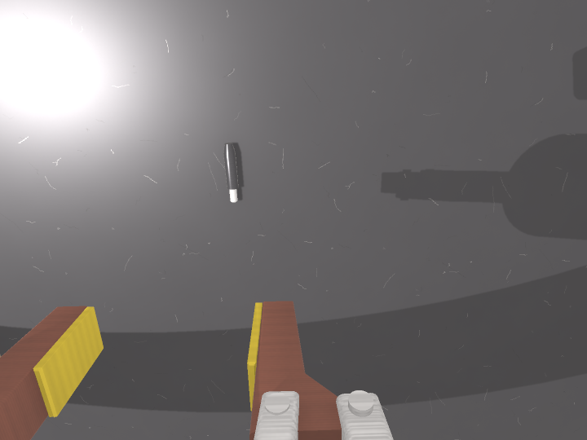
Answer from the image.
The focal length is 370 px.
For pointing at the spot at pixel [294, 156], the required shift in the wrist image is up.
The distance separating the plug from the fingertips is eighteen centimetres.
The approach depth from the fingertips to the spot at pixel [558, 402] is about nineteen centimetres.
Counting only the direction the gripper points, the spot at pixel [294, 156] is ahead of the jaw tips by nineteen centimetres.
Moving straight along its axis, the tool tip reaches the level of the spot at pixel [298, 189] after nineteen centimetres.
